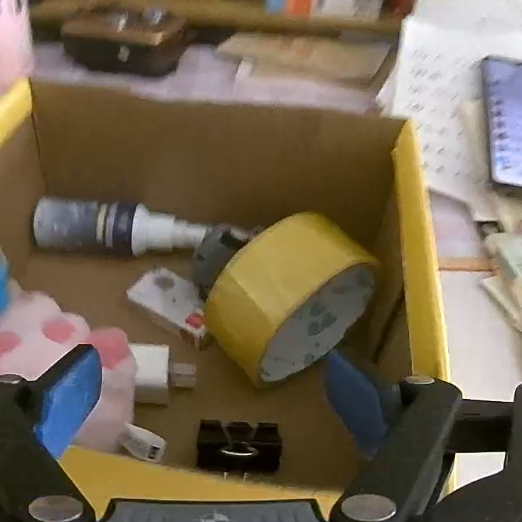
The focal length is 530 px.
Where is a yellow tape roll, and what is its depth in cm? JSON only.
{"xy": [288, 295], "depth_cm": 23.6}
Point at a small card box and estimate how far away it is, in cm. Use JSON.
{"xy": [169, 300], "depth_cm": 30.9}
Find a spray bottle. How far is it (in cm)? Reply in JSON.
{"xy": [116, 227], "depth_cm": 33.7}
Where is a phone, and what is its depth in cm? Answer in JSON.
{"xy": [521, 126], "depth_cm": 39.3}
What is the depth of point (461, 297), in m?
0.330
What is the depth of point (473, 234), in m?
0.372
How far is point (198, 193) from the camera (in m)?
0.335
